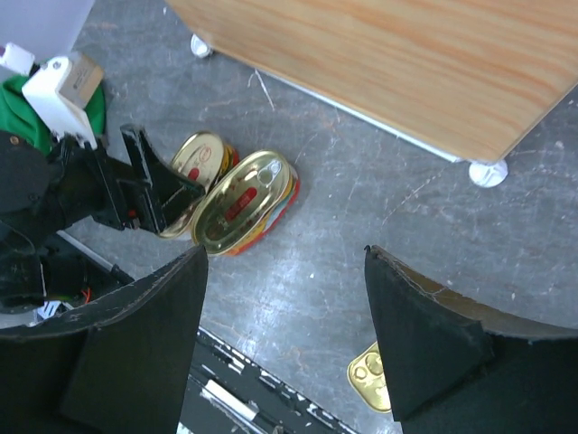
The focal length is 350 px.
**Question:** remaining TCP advance to the oval tin at <251, 198>? Report lengths in millimetres. A rough figure will do. Just the number.
**Answer:** 194

**Question:** How far left/right must the TCP travel to sit in line with the oval tin at <251, 198>? Report lengths in millimetres. A rough figure will do. Just the number. Count right as positive.
**Answer:** -40

